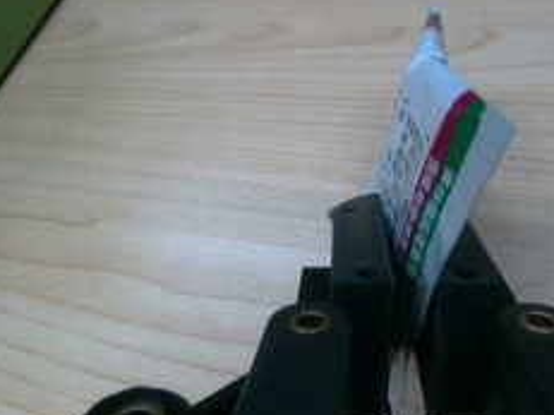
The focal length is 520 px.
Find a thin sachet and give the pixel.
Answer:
[442,166]

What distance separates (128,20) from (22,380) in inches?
6.01

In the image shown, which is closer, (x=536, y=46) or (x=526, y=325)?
(x=526, y=325)

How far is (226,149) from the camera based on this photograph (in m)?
0.18

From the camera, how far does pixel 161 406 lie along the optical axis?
0.06 m

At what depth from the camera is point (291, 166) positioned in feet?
0.56

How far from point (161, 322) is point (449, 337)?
9.7cm

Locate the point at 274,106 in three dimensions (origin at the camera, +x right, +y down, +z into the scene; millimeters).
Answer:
(0, -36, 186)

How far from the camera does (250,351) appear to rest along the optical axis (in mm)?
141

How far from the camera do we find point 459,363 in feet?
0.25

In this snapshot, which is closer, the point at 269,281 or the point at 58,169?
the point at 269,281

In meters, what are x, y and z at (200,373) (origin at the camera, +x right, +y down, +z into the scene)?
(-0.020, 0.044, 0.141)

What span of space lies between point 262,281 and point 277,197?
0.03 meters

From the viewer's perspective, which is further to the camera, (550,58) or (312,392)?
(550,58)

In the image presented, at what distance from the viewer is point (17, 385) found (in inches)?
6.03

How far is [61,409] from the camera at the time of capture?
0.479 feet

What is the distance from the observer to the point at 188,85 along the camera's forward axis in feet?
0.67

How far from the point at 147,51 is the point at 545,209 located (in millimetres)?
164
